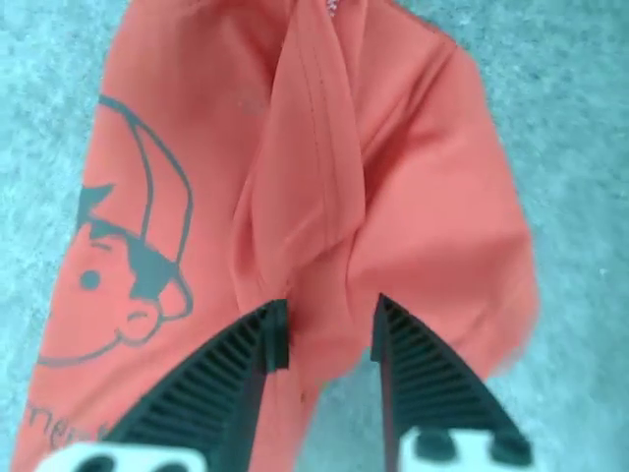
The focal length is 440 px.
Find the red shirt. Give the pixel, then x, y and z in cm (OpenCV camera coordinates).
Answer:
(423, 198), at (4.3, -1.5, 17.3)

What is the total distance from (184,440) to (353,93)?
13.3 centimetres

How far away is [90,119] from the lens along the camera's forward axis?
0.21 meters

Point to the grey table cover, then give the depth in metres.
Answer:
(570,118), 0.189 metres

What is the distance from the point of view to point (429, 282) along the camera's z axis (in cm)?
17.7

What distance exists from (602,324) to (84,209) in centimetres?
24.5

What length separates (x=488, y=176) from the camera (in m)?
0.17

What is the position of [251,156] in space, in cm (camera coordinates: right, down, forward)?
(-2.8, -3.6, 19.9)

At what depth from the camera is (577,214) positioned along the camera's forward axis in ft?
0.63

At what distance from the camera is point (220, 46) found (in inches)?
7.59

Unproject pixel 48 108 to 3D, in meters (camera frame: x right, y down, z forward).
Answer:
(-0.127, -0.062, 0.214)

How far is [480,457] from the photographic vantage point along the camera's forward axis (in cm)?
7.2

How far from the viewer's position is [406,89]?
6.82 inches

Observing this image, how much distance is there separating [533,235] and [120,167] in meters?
0.19

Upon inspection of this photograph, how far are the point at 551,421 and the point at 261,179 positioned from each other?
0.572ft

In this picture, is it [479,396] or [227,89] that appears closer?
[479,396]

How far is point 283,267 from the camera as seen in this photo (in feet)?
0.58

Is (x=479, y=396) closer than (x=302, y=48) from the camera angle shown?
Yes
